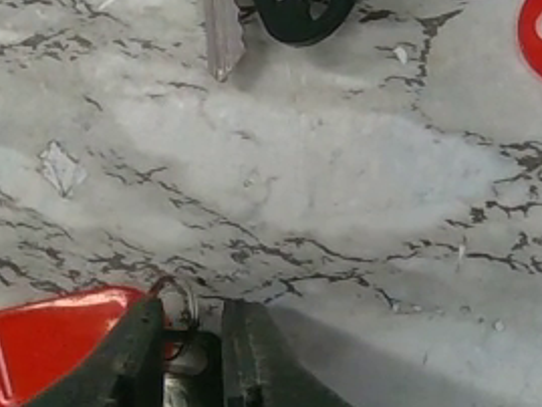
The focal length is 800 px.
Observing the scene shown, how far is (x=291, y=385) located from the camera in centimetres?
10.0

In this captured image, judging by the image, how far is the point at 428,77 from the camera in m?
0.14

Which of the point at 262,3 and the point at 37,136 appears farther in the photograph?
the point at 37,136

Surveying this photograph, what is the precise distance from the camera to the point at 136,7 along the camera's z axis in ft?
0.53

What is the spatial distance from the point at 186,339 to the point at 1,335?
1.60 inches

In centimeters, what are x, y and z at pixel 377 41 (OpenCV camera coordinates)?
(1.9, -3.0, 14.8)

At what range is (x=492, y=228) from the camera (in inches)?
5.59

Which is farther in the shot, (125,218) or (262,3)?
(125,218)

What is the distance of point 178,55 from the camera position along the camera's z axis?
0.517 ft

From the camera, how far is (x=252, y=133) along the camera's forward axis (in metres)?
0.15

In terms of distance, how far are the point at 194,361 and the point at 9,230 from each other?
5.2cm

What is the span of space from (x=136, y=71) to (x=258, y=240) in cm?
4.3

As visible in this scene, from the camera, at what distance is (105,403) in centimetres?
9.2

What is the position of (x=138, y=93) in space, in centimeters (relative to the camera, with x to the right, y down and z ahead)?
(-2.7, -2.2, 16.0)

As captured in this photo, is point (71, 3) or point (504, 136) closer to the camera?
point (504, 136)

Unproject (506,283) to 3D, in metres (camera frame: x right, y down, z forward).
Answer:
(0.041, 0.014, 0.141)

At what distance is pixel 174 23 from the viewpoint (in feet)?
0.52

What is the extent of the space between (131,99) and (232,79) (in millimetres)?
22

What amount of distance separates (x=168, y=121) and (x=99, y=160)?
0.055 ft

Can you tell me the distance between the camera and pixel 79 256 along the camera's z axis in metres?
0.16

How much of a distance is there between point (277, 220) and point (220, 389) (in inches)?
1.33
